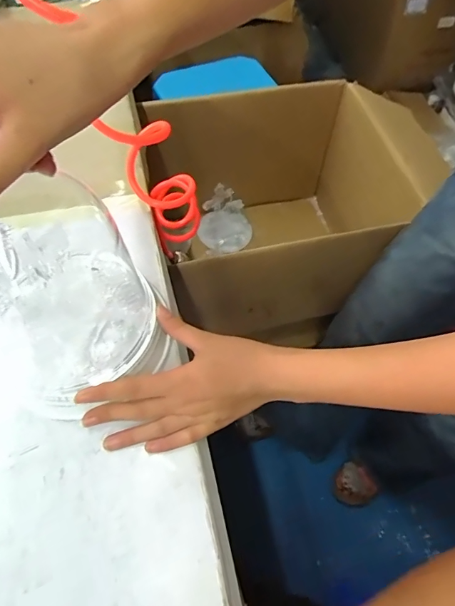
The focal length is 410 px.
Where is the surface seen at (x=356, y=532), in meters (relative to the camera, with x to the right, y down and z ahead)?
(0.285, 0.507, 0.905)

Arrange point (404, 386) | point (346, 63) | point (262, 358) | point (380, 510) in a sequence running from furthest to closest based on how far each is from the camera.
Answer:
point (346, 63) > point (380, 510) > point (262, 358) > point (404, 386)

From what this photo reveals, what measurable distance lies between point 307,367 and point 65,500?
0.21 meters

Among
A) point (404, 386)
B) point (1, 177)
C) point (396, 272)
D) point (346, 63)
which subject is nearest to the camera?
point (1, 177)

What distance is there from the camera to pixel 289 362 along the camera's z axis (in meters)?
0.31

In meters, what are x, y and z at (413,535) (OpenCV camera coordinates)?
(0.403, 0.503, 0.889)

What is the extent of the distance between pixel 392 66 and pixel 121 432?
1.70 meters

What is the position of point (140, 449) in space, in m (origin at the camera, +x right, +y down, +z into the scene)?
(-0.070, 0.119, 0.334)

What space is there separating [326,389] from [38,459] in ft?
0.77

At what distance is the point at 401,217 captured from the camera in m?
0.87

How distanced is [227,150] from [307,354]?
2.100 feet

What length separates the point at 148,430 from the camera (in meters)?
0.33

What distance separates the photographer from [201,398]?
0.32 metres

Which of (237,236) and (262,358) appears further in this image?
(237,236)

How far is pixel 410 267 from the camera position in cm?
57.1

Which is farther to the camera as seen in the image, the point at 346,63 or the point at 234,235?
the point at 346,63

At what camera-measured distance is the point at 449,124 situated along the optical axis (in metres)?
1.51

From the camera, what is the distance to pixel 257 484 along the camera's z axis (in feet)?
3.22

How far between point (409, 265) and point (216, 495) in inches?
16.28

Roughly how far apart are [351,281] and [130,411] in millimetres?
477

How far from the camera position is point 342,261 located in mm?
642

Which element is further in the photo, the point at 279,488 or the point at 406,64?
the point at 406,64

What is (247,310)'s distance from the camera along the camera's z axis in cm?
67.4
